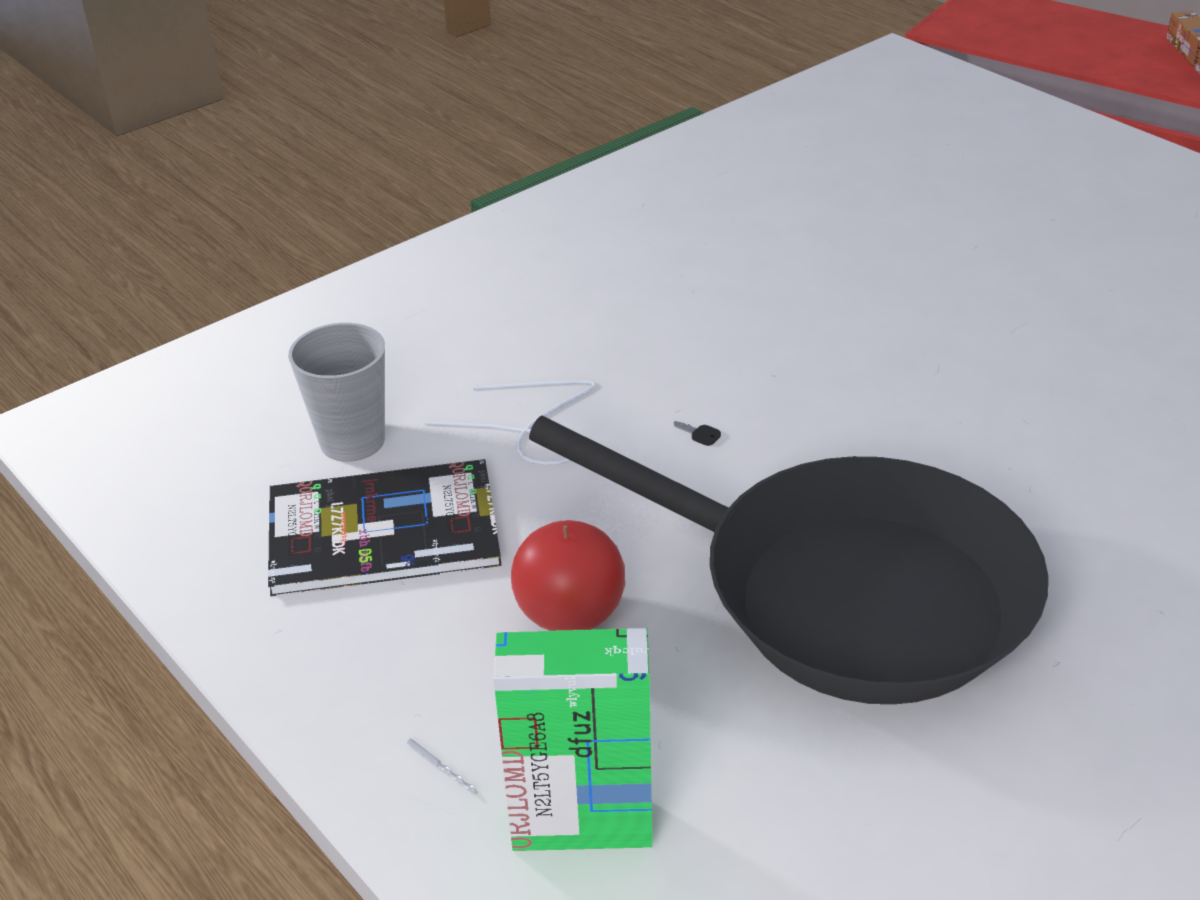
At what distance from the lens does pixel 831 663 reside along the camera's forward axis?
107.5 centimetres

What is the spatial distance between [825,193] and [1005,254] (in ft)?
0.679

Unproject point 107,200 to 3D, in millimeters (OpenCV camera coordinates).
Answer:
(-1138, -576, 3525)

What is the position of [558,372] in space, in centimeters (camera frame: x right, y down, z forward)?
(-3.7, -6.9, 136.6)

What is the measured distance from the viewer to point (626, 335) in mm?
1408

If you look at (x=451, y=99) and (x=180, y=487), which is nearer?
(x=180, y=487)

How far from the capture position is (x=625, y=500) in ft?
4.021

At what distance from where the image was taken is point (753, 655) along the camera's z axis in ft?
3.573

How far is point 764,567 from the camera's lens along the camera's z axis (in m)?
1.154

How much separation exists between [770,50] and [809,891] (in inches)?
133.76

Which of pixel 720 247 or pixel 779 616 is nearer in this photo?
pixel 779 616

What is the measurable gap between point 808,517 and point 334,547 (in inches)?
14.48

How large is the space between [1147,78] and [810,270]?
1175mm

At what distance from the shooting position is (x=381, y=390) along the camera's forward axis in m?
1.251

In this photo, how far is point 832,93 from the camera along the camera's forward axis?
178.2 centimetres

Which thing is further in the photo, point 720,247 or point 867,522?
point 720,247

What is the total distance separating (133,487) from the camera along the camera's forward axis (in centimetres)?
125.8
